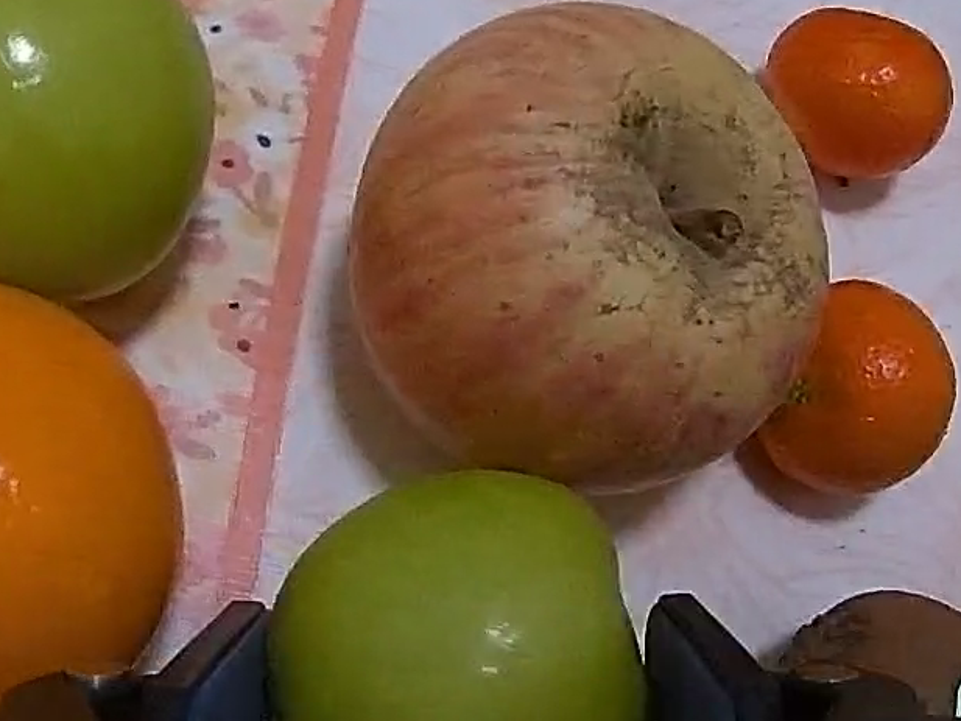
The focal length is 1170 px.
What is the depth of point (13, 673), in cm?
12.8
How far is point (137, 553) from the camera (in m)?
0.136
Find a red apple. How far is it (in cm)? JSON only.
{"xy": [583, 248], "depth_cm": 14.0}
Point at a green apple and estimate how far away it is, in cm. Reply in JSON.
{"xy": [38, 94], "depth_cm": 14.6}
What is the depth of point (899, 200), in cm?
24.4
